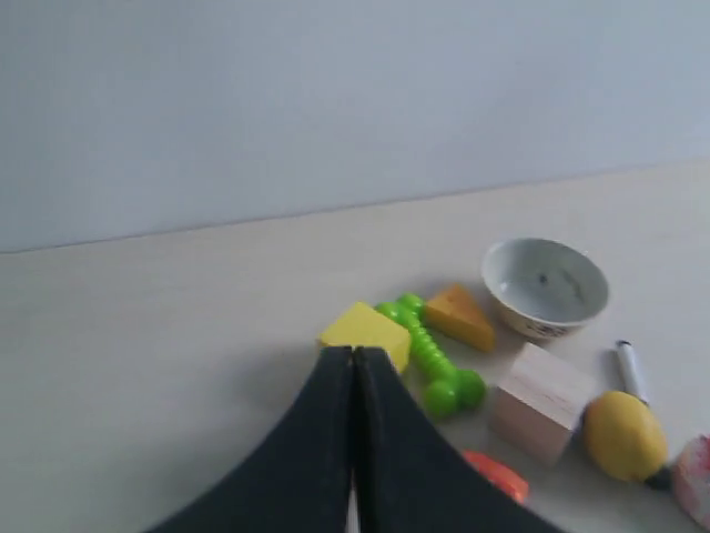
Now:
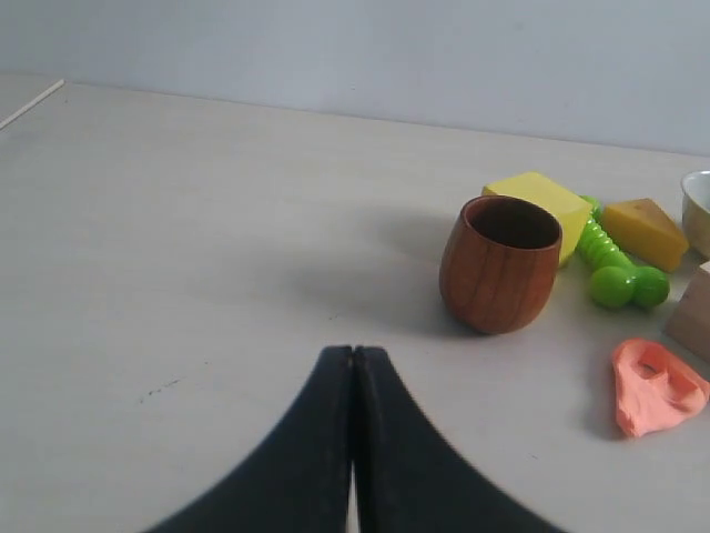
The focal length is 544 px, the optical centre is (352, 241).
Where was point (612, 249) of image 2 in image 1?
[436, 355]
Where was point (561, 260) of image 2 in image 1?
[399, 375]
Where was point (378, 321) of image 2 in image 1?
hidden
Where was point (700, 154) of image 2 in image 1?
[502, 190]
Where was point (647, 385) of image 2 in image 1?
hidden
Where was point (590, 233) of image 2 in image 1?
[417, 341]
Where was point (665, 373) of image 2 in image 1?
hidden
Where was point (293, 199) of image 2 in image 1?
[146, 375]
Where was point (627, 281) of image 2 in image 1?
[450, 392]
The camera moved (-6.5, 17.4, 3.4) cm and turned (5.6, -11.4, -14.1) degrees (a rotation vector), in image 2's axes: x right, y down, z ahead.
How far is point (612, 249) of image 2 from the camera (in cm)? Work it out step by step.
Match in image 1: (436, 355)
Lens distortion: small
With the camera's turn undone = (436, 355) rotated by (-5.6, 11.4, 14.1) degrees = (515, 451)
Parallax in y = 451 − 249 = 202 px
Pixels from centre = 451 − 241 = 210 px
Depth = (focal length × move down − pixels from centre × move ahead) ÷ parallax = (544 × 17.4 − 210 × 3.4) ÷ 202 = (9465.6 − 714) ÷ 202 = 8751.6 ÷ 202 = 43.3 cm
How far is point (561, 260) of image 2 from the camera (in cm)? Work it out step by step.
Match in image 1: (399, 375)
Lens distortion: small
With the camera's turn undone = (399, 375) rotated by (-5.6, 11.4, 14.1) degrees = (470, 460)
Parallax in y = 460 − 260 = 200 px
Pixels from centre = 460 − 241 = 219 px
Depth = (focal length × move down − pixels from centre × move ahead) ÷ parallax = (544 × 17.4 − 219 × 3.4) ÷ 200 = (9465.6 − 744.6) ÷ 200 = 8721 ÷ 200 = 43.6 cm
